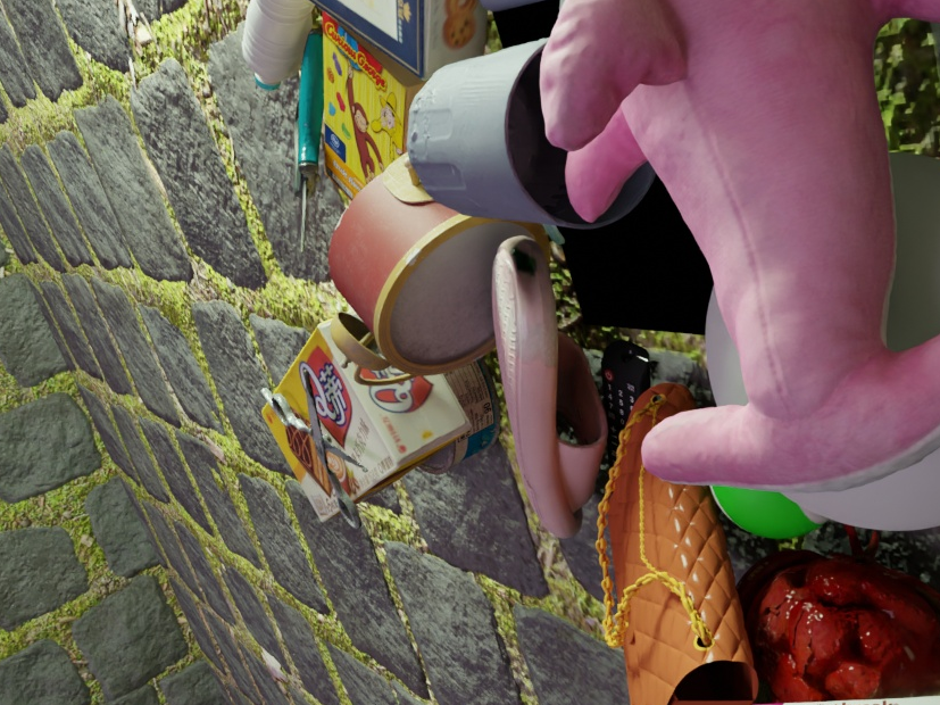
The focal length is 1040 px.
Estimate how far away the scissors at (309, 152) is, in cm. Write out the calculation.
Edge pixels: (310, 31), (303, 250)
True span across the line of sight: about 15.4 cm
Span in the image = sqrt((310 - 303)^2 + (250 - 31)^2) = 219 px
Depth = focal length * true span / span in the image = 1040 * 15.4 / 219 = 73.1 cm
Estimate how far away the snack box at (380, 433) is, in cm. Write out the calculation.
Edge pixels: (303, 490), (442, 374)
True span across the line of sight: about 13.5 cm
Span in the image = sqrt((442 - 303)^2 + (490 - 374)^2) = 181 px
Depth = focal length * true span / span in the image = 1040 * 13.5 / 181 = 77.6 cm
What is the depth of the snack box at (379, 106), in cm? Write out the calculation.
Edge pixels: (343, 25), (343, 196)
True span across the line of sight: about 10.9 cm
Span in the image = 196 - 25 = 171 px
Depth = focal length * true span / span in the image = 1040 * 10.9 / 171 = 66.3 cm
